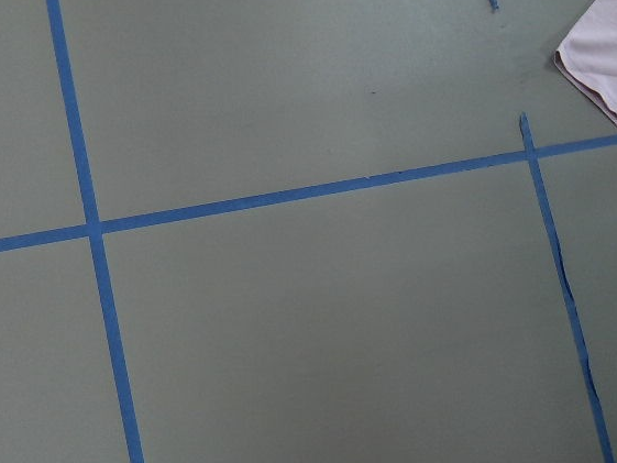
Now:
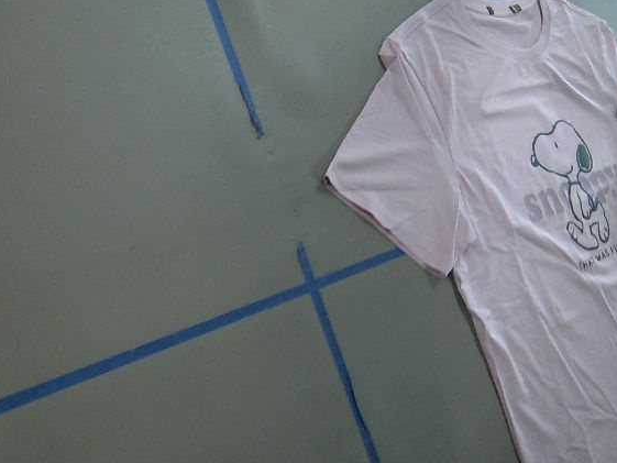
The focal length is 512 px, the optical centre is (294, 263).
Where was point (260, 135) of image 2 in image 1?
[494, 9]
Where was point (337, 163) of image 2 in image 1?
[569, 42]
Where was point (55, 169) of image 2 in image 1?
[319, 21]
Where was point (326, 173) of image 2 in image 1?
[556, 50]
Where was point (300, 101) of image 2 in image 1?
out of view
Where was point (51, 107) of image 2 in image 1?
out of view
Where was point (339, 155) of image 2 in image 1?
[572, 35]
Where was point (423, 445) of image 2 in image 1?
out of view
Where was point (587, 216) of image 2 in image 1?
out of view
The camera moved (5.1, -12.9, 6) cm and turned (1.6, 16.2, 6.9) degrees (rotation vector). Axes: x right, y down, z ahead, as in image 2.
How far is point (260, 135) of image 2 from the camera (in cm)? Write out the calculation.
Match in image 1: (494, 9)
Lens distortion: small
Without the rotation = (494, 9) rotated by (-1.6, -16.2, -6.9) degrees = (311, 28)
Parallax in y = 28 - 135 = -107 px
Pixels from centre = 28 - 263 = -235 px
Depth = (focal length × move down - pixels from centre × move ahead) / parallax = (512 × (-12.9) - (-235) × 6) / (-107) = (-6604.8 - (-1410)) / (-107) = -5194.8 / (-107) = 48.5 cm
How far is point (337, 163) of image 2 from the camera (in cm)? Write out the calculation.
Match in image 1: (569, 42)
Lens distortion: small
Without the rotation = (569, 42) rotated by (-1.6, -16.2, -6.9) degrees = (378, 58)
Parallax in y = 58 - 163 = -105 px
Pixels from centre = 58 - 263 = -205 px
Depth = (focal length × move down - pixels from centre × move ahead) / parallax = (512 × (-12.9) - (-205) × 6) / (-105) = (-6604.8 - (-1230)) / (-105) = -5374.8 / (-105) = 51.2 cm
